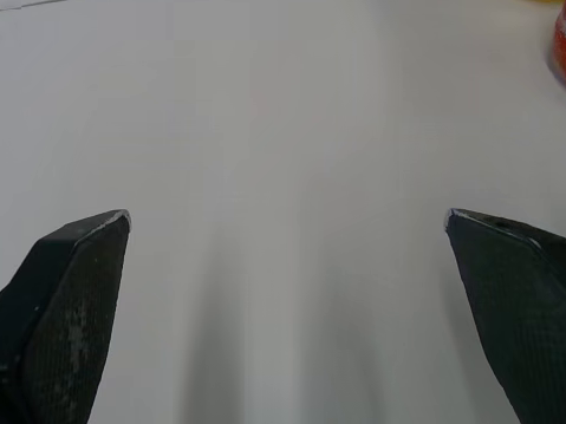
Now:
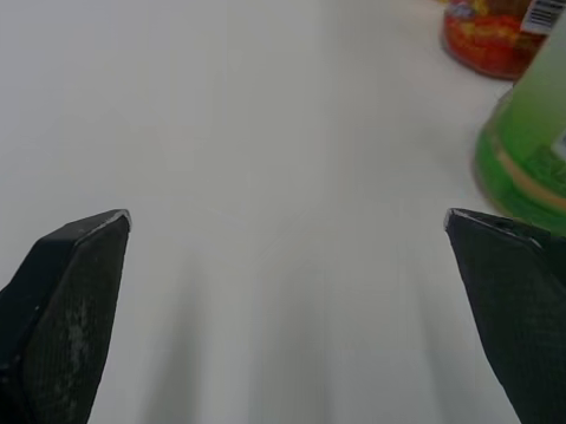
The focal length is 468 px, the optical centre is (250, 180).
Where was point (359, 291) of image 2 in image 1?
out of view
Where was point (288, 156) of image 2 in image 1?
[380, 281]
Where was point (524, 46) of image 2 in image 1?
out of view
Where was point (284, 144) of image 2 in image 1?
[370, 262]
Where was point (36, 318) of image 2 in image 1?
on the gripper
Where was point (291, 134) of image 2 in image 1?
[376, 243]
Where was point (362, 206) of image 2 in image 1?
hidden
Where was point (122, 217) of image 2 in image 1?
on the gripper
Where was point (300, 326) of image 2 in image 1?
out of view
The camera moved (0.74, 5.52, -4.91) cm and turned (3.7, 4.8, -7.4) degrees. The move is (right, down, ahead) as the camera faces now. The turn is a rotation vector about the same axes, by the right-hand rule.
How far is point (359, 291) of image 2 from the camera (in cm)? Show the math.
Same point in image 1: out of view, so can't triangulate
Estimated depth ≈ 15.5 cm
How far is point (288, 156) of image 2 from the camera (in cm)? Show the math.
Same point in image 1: (380, 281)
Lens distortion: small
Without the rotation = (380, 281) rotated by (-3.7, -4.8, 7.4) degrees = (325, 324)
Shift in y = 324 − 156 = 168 px
Pixels from centre = 324 − 180 = 144 px
Depth = (focal length × move down − pixels from centre × move ahead) / shift = (468 × 5.52 − 144 × (-4.91)) / 168 = (2583.36 − (-707.04)) / 168 = 3290.4 / 168 = 19.6 cm
